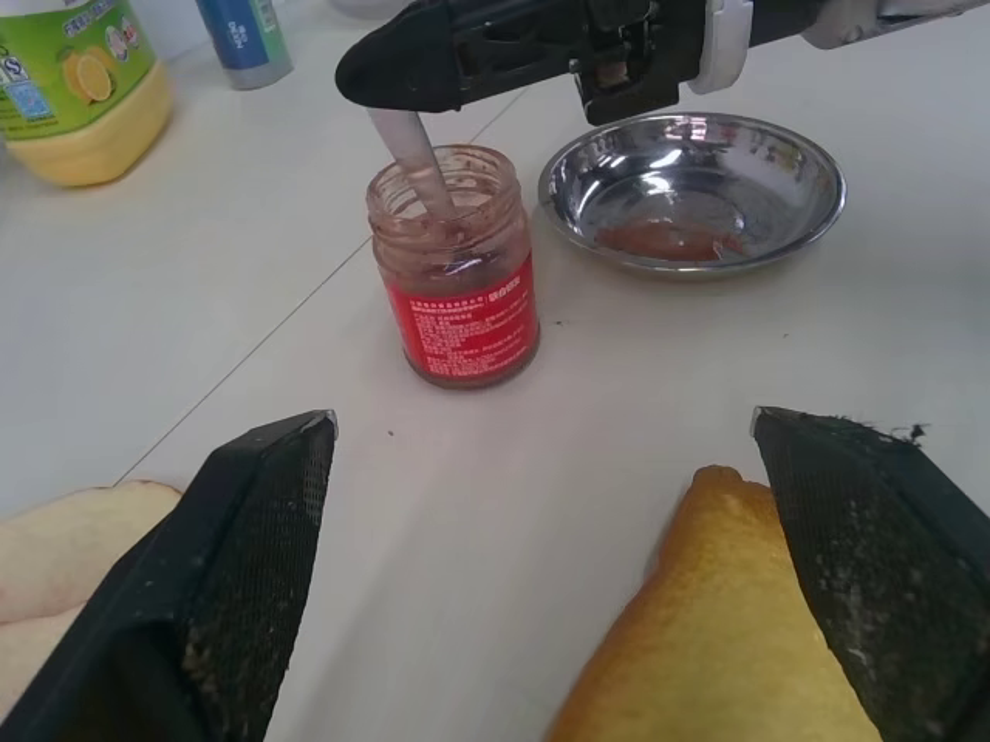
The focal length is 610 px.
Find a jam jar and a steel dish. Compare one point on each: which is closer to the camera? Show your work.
Jam jar: pixel (454, 266), depth ≈ 20.5 cm
Steel dish: pixel (690, 190), depth ≈ 32.3 cm
Comparison: 20.5 < 32.3
Closer: jam jar
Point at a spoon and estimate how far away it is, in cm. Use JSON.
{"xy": [409, 146], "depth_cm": 19.3}
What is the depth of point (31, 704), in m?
0.053
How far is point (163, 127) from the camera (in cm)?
49.2
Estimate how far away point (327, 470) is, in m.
0.103
